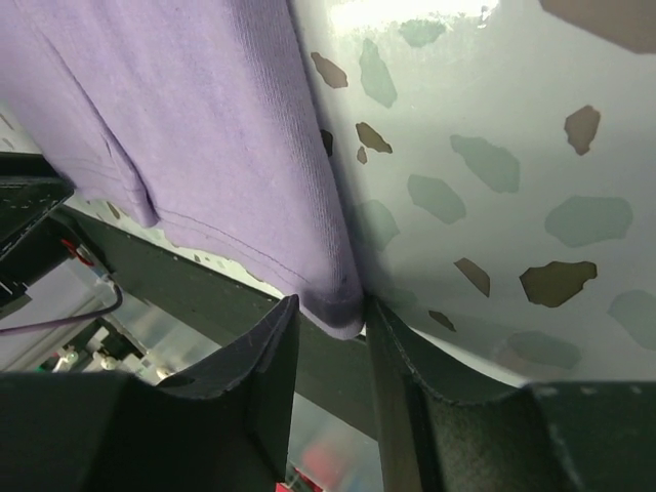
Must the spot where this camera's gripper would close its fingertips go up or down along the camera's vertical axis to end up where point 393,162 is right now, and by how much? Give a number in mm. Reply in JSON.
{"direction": "up", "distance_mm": 39}

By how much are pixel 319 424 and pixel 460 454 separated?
29.1cm

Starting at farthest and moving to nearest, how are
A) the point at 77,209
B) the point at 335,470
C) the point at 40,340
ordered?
the point at 40,340 > the point at 335,470 > the point at 77,209

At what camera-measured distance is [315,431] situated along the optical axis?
1.132ft

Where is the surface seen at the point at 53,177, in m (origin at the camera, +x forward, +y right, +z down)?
(0.256, -0.181, -0.048)

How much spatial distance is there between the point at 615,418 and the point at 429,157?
67 mm

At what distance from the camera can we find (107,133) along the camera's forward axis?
0.176m

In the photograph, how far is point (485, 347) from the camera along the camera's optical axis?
12.7 centimetres

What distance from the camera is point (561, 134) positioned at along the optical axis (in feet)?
0.226

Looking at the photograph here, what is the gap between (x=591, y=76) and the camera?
2.37 inches

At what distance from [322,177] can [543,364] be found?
8.2cm

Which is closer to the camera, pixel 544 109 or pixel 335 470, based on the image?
pixel 544 109

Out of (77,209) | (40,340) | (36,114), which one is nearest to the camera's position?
(36,114)

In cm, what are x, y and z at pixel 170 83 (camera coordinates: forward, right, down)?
(12.3, -5.1, -5.2)

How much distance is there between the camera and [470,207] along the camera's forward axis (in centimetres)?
9.2

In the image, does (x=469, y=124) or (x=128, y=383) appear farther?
(x=469, y=124)

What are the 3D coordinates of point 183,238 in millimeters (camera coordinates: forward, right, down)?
(204, -77, -7)

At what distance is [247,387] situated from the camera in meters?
0.066

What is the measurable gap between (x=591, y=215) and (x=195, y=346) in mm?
436

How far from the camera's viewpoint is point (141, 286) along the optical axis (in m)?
0.394

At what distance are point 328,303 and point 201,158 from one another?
0.224 feet

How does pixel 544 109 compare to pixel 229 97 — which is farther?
pixel 229 97

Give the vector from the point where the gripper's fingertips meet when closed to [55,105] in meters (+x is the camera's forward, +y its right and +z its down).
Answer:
(0.045, -0.136, -0.090)

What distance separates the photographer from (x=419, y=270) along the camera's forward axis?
0.392 ft

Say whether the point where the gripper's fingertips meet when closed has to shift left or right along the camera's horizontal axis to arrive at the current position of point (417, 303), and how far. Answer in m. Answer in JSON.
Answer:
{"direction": "right", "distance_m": 0.028}

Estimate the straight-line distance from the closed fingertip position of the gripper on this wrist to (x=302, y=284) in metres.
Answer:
0.013

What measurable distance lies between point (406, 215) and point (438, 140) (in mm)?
26
